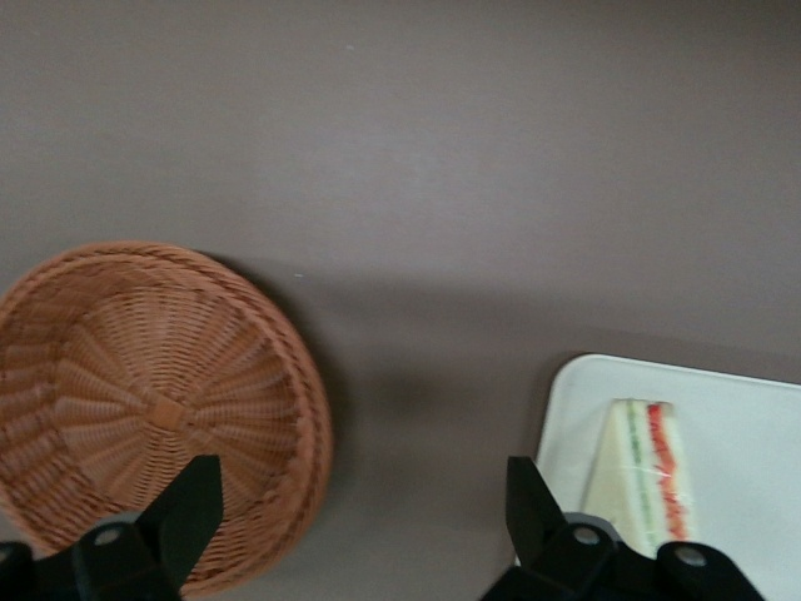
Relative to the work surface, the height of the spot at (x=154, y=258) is 2.3 inches.
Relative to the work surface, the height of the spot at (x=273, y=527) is 1.5 inches.
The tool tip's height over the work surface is 9.7 inches.
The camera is 15.7 inches above the work surface.
